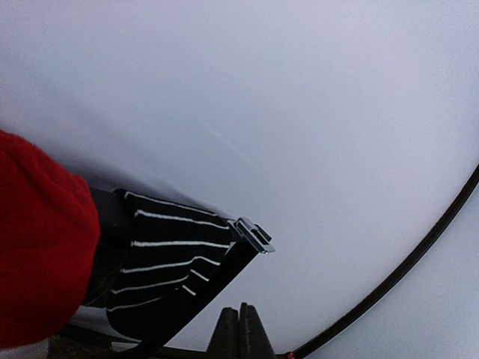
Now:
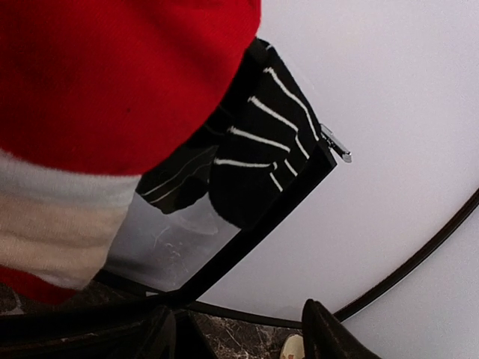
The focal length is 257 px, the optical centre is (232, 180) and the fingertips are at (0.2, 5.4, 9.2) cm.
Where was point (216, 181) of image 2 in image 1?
[114, 317]
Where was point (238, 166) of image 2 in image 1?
[130, 307]
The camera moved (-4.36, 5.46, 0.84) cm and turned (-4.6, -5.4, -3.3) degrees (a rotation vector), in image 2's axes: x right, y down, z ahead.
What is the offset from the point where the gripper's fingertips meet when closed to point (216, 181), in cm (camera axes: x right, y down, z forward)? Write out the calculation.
Match in image 1: (114, 317)
Lens distortion: too large to triangulate
Depth ≈ 10.2 cm
Right of the camera = (x − centre x) × depth ÷ focal length = (216 − 232) × 10.2 ÷ 257 = -0.6 cm
Down from the camera = (y − centre y) × depth ÷ focal length = (181 − 180) × 10.2 ÷ 257 = 0.0 cm
From the fingertips = (right, down, depth) − fingertips = (-0.6, 0.0, 10.2) − (0.2, 5.4, 9.2) = (-0.8, -5.4, 1.0) cm
Would the fingertips close on that exact spot? no
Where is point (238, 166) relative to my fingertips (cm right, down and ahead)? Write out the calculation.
Match in image 1: (130, 307)
Lens distortion: too large to triangulate
Depth ≈ 10.5 cm
Right of the camera = (x − centre x) × depth ÷ focal length = (238 − 232) × 10.5 ÷ 257 = 0.2 cm
Down from the camera = (y − centre y) × depth ÷ focal length = (166 − 180) × 10.5 ÷ 257 = -0.6 cm
From the fingertips = (right, down, depth) − fingertips = (0.2, -0.6, 10.5) − (0.2, 5.4, 9.2) = (0.0, -6.0, 1.3) cm
Would the fingertips close on that exact spot? no
